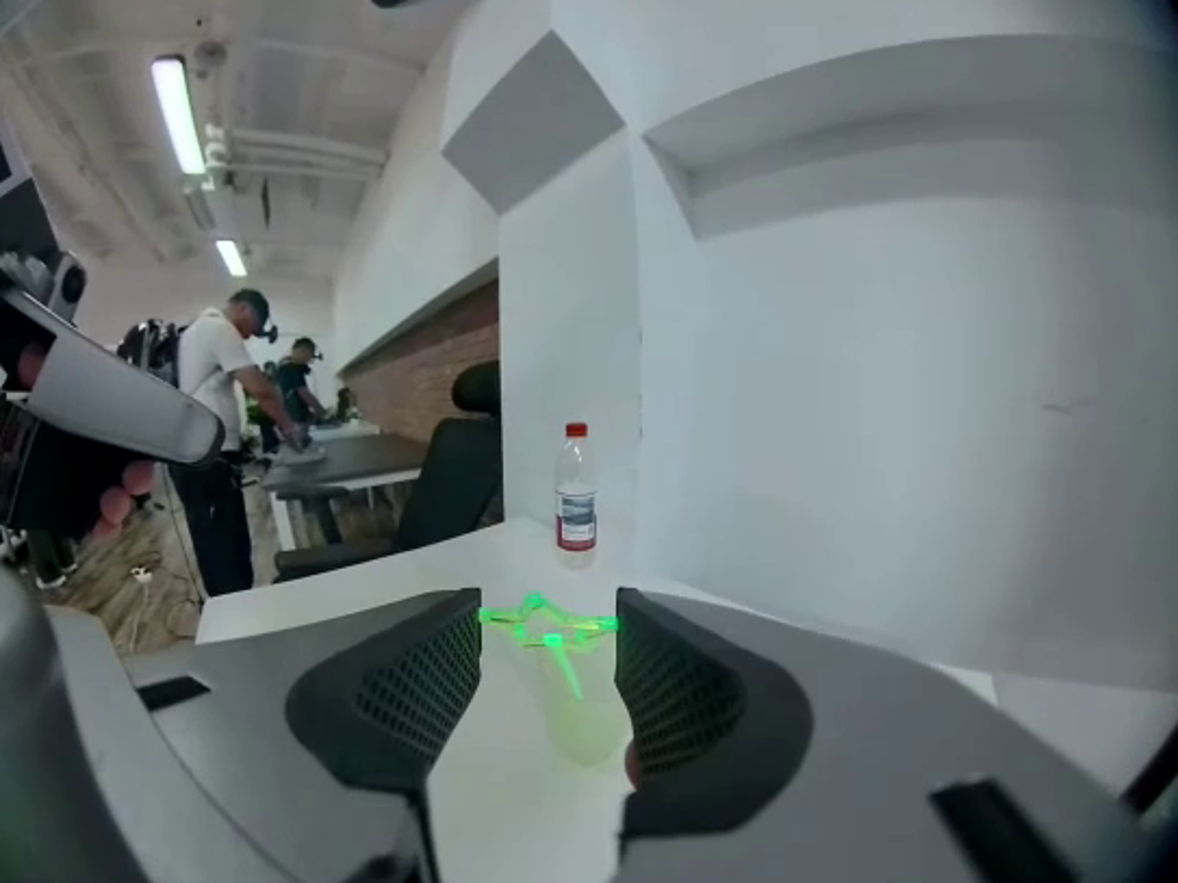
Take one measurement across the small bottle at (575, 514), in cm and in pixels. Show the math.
True span ≈ 20.8 cm
Edges: (575, 424), (575, 567)
Span in the image = 567 − 424 = 143 px
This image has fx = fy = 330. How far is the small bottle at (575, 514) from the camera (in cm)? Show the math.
Distance from the camera = focal length × true span ÷ span in the image = 330 × 20.8 ÷ 143 = 48.0 cm
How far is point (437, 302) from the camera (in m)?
1.307
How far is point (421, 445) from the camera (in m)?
1.768
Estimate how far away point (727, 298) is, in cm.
51.5
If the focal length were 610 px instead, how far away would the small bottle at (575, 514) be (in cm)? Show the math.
Distance from the camera = focal length × true span ÷ span in the image = 610 × 20.8 ÷ 143 = 88.7 cm
